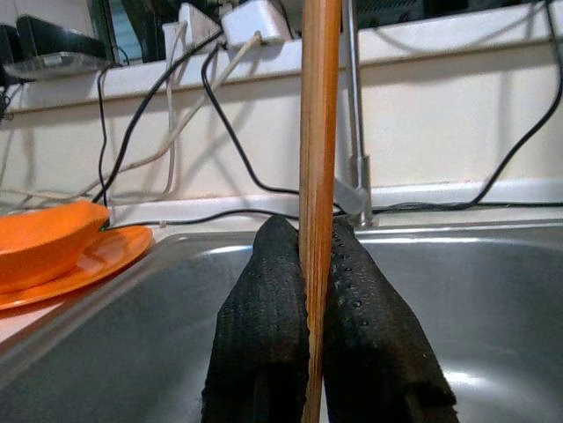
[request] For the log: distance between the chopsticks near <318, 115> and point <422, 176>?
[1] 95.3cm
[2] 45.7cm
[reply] 2
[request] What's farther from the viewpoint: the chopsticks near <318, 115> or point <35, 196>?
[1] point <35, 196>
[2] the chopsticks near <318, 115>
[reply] 1
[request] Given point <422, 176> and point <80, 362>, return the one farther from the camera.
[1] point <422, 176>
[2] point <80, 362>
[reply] 1
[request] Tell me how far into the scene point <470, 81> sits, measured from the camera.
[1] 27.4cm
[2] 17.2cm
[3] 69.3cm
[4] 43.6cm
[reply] 4
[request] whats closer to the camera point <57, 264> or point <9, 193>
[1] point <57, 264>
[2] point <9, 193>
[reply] 1
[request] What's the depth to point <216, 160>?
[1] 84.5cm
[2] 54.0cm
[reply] 2
